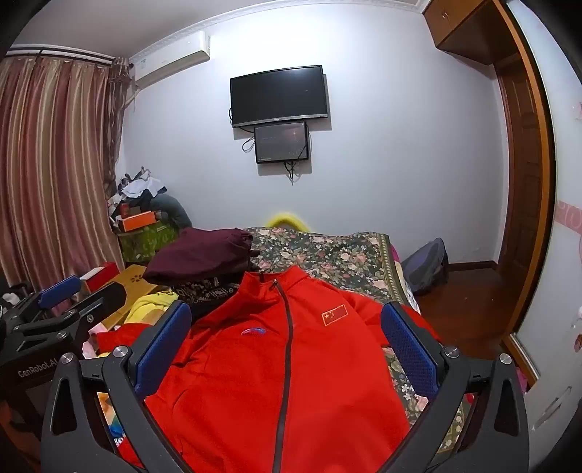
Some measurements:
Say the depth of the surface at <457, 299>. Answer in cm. 126.9 cm
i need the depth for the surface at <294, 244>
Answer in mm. 1012 mm
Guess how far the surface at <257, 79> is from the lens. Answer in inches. 53.1 in
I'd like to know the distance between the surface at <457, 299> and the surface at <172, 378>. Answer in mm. 1786 mm
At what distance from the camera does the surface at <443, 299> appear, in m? 1.309 m
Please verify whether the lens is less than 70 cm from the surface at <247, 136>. nope
